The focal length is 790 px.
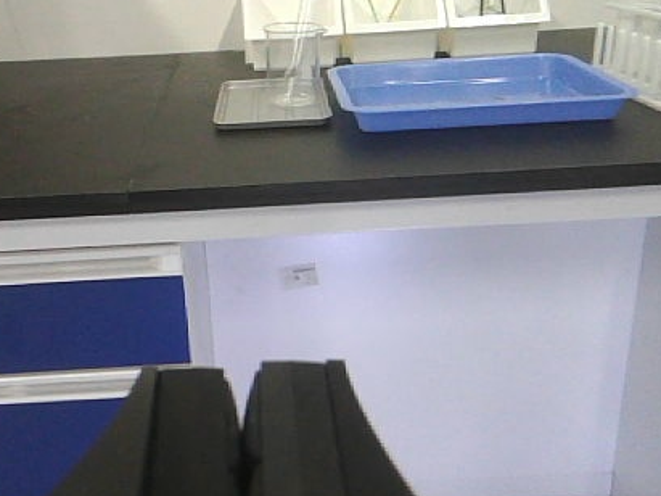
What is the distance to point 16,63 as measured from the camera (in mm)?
1371

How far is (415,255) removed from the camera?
1.240m

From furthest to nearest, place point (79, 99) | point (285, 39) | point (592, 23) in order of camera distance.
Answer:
1. point (592, 23)
2. point (79, 99)
3. point (285, 39)

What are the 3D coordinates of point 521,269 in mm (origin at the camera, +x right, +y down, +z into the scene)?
(292, 33, 1269)

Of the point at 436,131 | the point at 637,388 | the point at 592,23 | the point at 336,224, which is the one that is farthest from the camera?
the point at 592,23

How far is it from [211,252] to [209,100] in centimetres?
24.5

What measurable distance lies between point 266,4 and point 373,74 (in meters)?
0.407

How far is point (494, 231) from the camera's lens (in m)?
1.239

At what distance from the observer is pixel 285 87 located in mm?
1013

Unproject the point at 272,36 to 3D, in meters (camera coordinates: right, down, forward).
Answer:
(-0.075, -0.275, 1.021)

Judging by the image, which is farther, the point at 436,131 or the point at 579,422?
the point at 579,422

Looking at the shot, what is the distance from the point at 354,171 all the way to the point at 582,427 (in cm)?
80.8

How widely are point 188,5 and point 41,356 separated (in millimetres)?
801

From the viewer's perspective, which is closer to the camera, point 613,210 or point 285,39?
point 613,210

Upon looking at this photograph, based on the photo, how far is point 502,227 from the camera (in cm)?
123.8

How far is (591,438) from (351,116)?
75.9 centimetres

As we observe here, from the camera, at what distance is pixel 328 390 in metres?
0.108

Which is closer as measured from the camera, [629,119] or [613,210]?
[613,210]

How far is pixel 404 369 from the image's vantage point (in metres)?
1.316

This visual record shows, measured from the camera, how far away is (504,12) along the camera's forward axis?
1.385m

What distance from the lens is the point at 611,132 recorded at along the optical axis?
2.931 ft

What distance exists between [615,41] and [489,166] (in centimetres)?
39.0

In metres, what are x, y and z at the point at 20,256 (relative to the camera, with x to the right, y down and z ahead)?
(-0.317, 0.010, 0.784)
